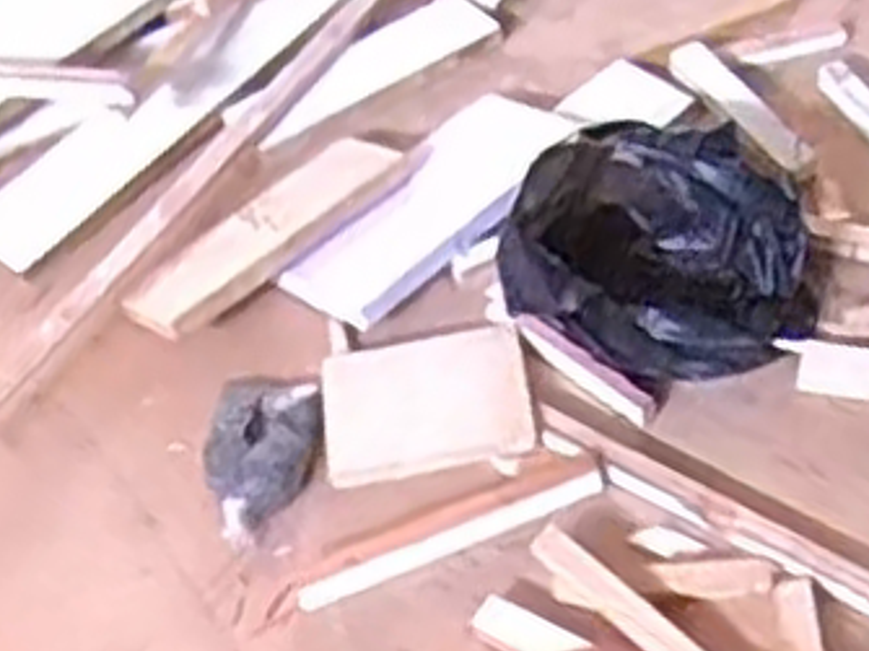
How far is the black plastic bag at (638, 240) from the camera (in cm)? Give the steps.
Edges: (495, 261), (819, 261)
Actual size ≈ 21.0 cm
Apparent size = 819 − 495 = 324 px
Focal length ≈ 1590 px
Distance from the camera = focal length × actual size / apparent size = 1590 × 21.0 / 324 = 103.1 cm
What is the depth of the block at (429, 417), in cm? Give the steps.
Edges: (324, 427), (530, 386)
Actual size ≈ 13.3 cm
Apparent size = √((530 − 324)² + (427 − 386)²) = 210 px
Distance from the camera = focal length × actual size / apparent size = 1590 × 13.3 / 210 = 100.7 cm
